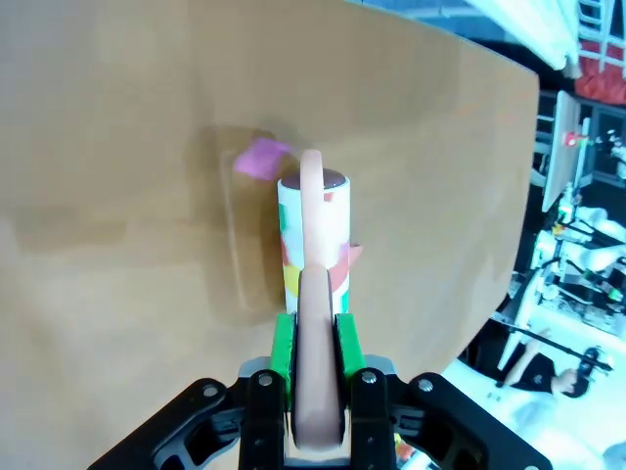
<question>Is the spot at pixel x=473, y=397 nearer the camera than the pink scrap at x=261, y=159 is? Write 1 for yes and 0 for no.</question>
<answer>0</answer>
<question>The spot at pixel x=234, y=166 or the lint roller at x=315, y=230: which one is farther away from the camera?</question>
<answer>The spot at pixel x=234, y=166.</answer>
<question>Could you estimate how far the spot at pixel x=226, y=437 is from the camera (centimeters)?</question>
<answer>9 cm.</answer>
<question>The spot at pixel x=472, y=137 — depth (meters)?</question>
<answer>0.43 m.</answer>
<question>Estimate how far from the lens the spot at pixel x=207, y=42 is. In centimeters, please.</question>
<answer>16 cm.</answer>
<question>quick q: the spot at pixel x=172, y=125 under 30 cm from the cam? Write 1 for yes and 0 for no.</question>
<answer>1</answer>
